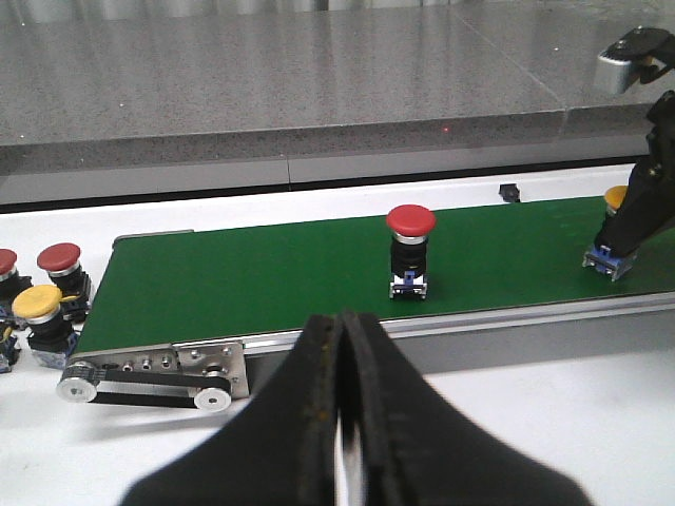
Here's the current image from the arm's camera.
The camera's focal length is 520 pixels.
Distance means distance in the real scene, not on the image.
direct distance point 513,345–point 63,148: 56 centimetres.
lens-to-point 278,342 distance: 41 centimetres.
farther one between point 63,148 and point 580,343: Point 63,148.
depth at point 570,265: 46 centimetres.
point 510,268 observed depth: 46 centimetres.
